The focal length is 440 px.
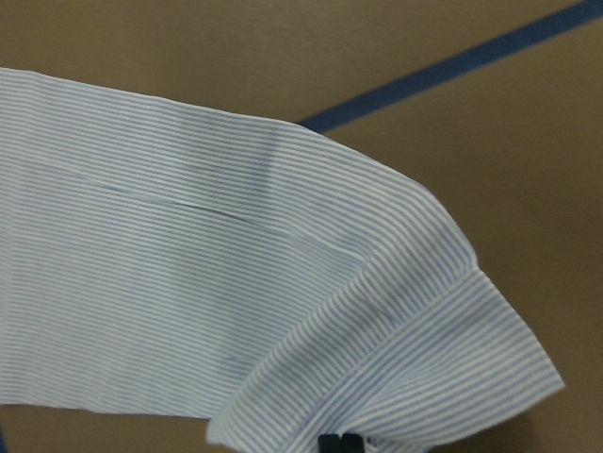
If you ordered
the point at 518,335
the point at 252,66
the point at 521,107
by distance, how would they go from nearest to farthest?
1. the point at 518,335
2. the point at 521,107
3. the point at 252,66

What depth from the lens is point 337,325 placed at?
0.553ft

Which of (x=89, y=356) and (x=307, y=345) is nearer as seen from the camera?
(x=307, y=345)

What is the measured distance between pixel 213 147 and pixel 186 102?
29mm

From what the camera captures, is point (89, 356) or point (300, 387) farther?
point (89, 356)

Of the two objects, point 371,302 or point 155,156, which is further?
point 155,156

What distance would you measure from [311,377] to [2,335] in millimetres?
179

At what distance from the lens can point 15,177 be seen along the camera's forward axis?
0.770 feet

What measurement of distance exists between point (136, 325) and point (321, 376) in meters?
0.106

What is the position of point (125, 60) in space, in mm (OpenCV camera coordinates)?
(-91, -85, 225)

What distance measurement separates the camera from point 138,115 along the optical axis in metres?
0.222

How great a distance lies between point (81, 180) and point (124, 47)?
0.072 m

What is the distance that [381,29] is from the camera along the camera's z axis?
20.3cm

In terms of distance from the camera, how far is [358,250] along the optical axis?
191 mm

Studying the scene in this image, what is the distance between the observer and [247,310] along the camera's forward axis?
210 mm

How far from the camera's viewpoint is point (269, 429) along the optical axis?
6.59 inches

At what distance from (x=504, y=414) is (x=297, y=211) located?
115mm

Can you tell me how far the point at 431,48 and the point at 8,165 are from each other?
227 mm

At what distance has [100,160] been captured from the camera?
0.740 feet

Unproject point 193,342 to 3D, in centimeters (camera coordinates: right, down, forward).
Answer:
(-5.4, 5.7, 21.4)

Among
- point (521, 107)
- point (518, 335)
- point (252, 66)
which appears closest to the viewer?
point (518, 335)

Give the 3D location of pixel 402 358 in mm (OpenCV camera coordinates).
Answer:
(37, 50, 162)

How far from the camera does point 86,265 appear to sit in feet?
0.739
